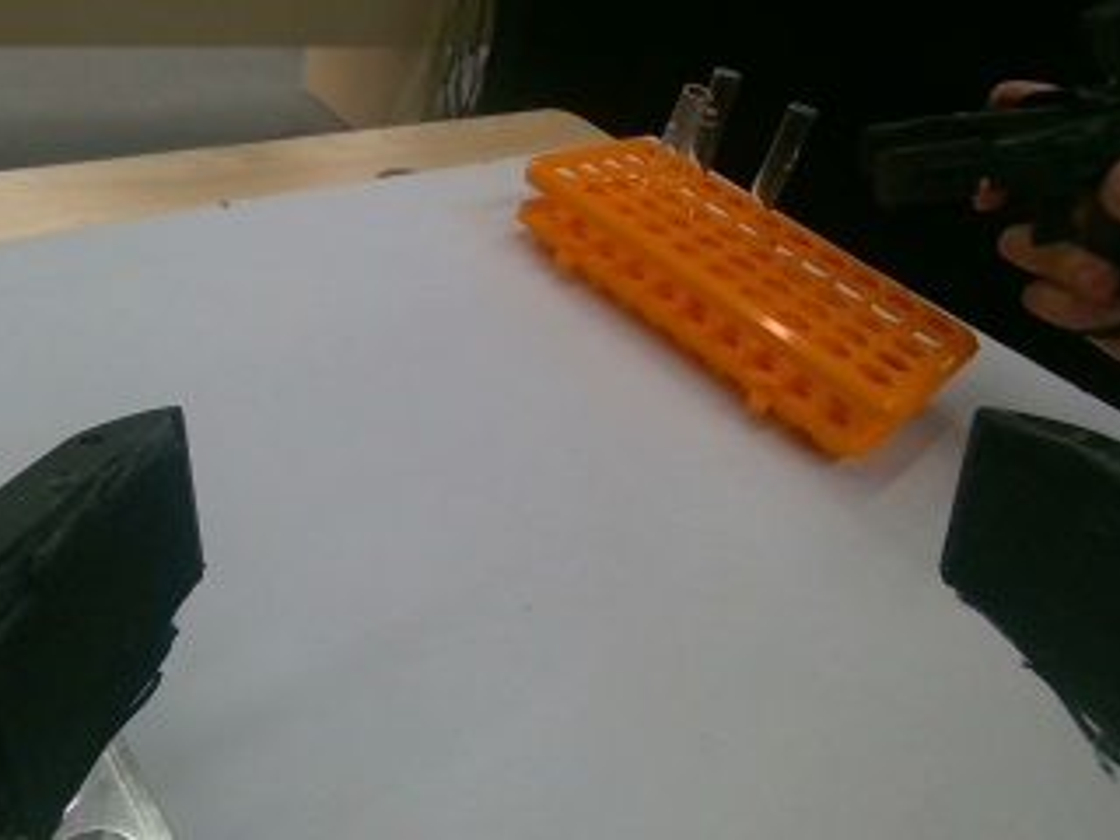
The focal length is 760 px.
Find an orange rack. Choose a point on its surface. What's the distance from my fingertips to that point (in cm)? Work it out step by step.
Where the fingertips would meet: at (557, 433), depth ≈ 11.2 cm
Orange rack: at (838, 351), depth ≈ 36.5 cm
Forward = object depth − fingertip depth = 36.5 − 11.2 = 25.3 cm
Right of the fingertips ≈ 15.8 cm
Down from the fingertips ≈ -3.5 cm
Distance = √(forward² + right² + down²) = √(25.3² + 15.8² + (-3.5)²) = 30.0 cm
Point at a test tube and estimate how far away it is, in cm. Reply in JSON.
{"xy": [803, 113], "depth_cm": 39.4}
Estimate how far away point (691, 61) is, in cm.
119.6
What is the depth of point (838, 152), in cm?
104.6
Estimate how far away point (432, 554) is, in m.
0.276
